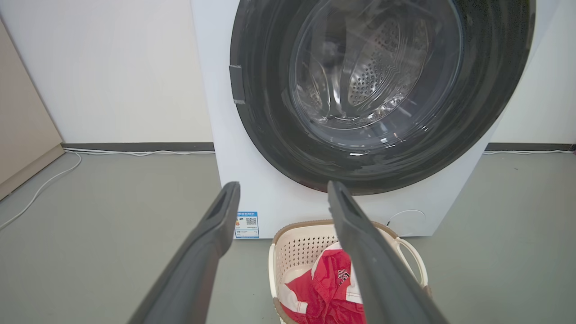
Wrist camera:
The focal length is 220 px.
Measured from the camera, is the spot at x=359, y=37 farther than the spot at x=369, y=157? Answer: no
How much distance separates the camera from the spot at x=360, y=121, in cm? Answer: 48.5
How far does the camera sit from the basket at x=292, y=245, in cm? Answer: 53.7
Checking: how far is the spot at x=322, y=24 from my camera right now, in cm? Answer: 36.8
For this image, is the spot at x=524, y=293 less than 20 cm away from the camera? Answer: no
Is the spot at x=448, y=248 at less than 100 cm from the camera? Answer: yes
Determine whether the spot at x=409, y=104 is located at a distance greater than 100 cm from the camera. Answer: no
